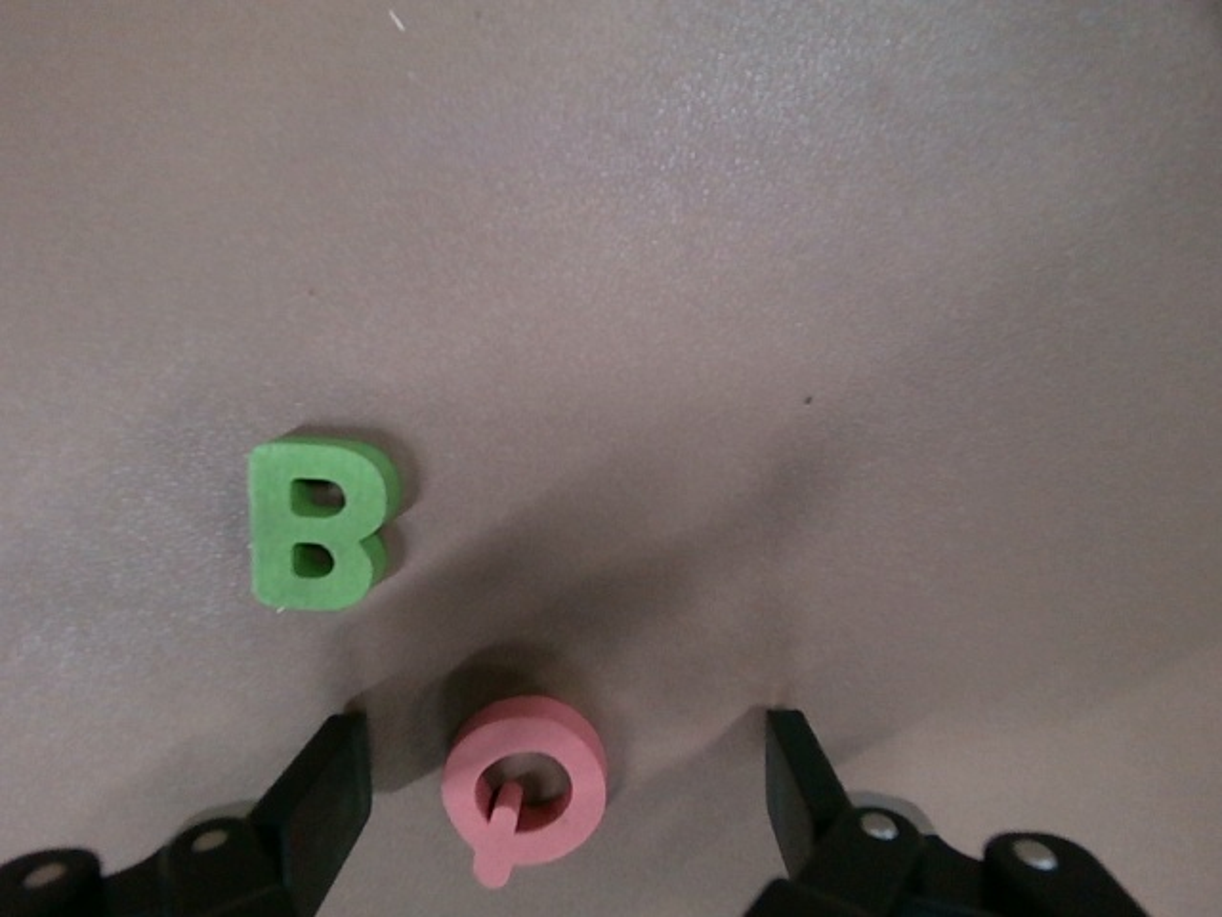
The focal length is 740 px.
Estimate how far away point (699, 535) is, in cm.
14.3
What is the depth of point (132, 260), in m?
0.131
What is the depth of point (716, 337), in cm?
13.6
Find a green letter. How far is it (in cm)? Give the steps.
Location: (316, 553)
Opposite edges: (324, 440), (324, 608)
Span in the image = 608 - 440 = 168 px
Physical span: about 3.2 cm
Distance from the camera = focal length * physical span / span in the image = 740 * 3.2 / 168 = 14.1 cm
